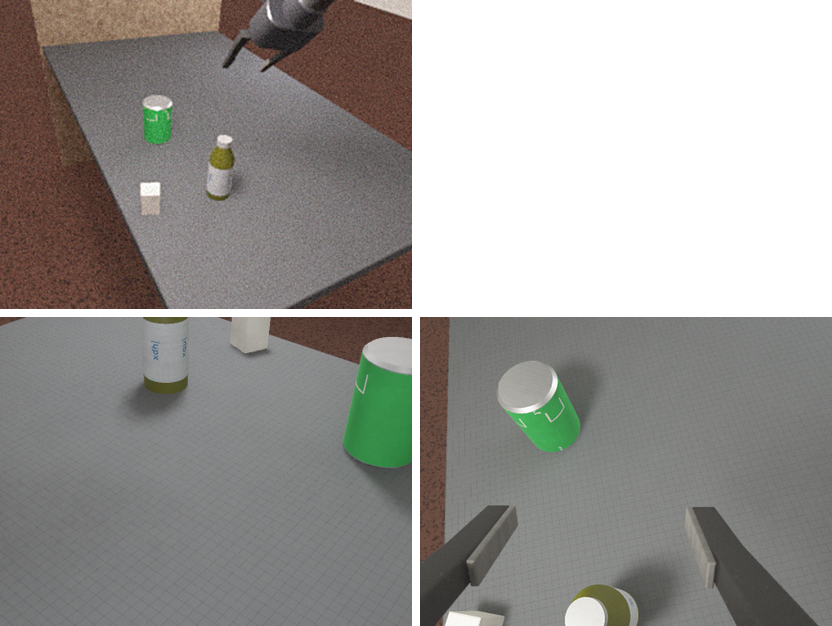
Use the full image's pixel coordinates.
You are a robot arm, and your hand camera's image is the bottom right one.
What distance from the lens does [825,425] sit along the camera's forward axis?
1.397ft

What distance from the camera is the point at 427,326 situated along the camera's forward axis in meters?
1.508

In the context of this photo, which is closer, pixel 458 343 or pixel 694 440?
pixel 694 440

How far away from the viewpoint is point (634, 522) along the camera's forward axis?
0.411 m

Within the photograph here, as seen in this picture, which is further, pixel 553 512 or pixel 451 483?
pixel 451 483

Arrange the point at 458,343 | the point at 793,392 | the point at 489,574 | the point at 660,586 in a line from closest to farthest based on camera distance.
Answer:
the point at 660,586, the point at 489,574, the point at 793,392, the point at 458,343

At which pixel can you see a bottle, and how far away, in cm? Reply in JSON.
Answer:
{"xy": [604, 612], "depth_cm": 24.3}

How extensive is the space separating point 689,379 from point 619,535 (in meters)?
0.250

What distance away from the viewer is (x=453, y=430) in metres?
0.503

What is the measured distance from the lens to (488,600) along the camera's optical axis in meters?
0.398

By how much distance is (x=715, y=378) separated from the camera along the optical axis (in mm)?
476

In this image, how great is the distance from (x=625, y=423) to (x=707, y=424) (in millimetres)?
113

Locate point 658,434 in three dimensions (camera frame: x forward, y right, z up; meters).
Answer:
(0.453, 0.045, 0.051)

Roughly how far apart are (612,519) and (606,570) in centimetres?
6.3

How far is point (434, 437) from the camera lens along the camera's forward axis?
1261 millimetres

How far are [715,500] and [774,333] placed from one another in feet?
0.928

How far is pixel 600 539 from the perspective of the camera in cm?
40.8

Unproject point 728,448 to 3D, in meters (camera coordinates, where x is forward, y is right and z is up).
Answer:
(0.432, 0.135, 0.030)

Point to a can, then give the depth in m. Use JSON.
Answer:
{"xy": [539, 405], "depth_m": 0.366}
